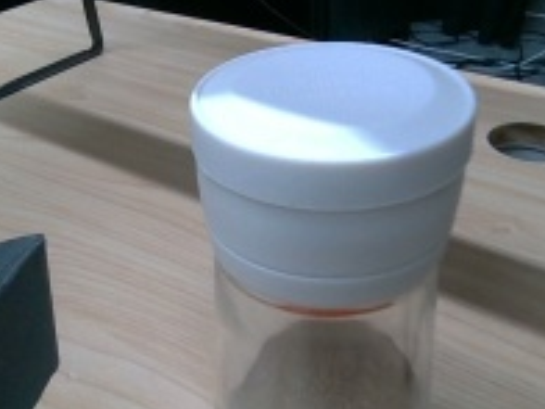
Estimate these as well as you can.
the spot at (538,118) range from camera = 410mm
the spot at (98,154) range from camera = 391mm
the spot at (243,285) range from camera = 140mm
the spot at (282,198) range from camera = 116mm
